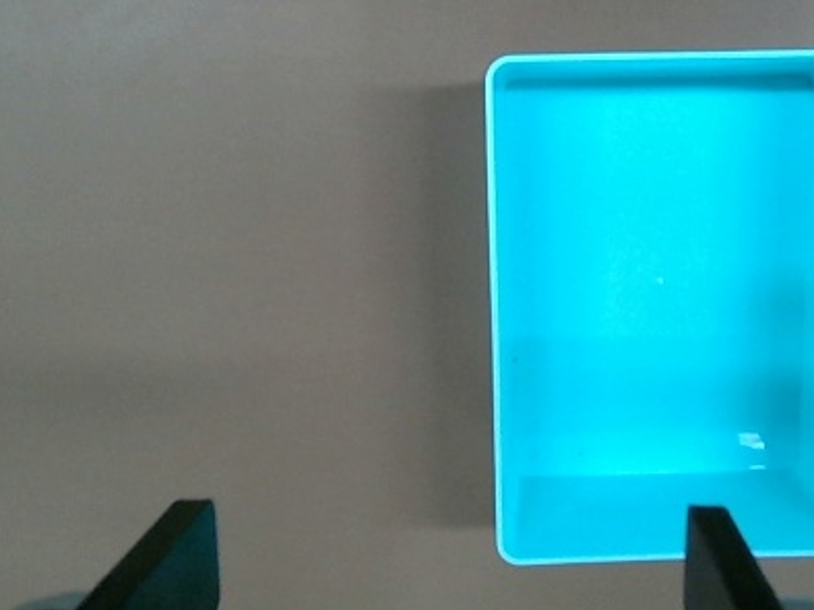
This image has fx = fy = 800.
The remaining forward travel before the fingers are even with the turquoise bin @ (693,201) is 397 millimeters.
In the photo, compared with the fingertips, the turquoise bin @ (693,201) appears higher.
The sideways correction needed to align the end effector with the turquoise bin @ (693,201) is 141 millimeters right.
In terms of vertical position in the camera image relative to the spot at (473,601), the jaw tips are further up.
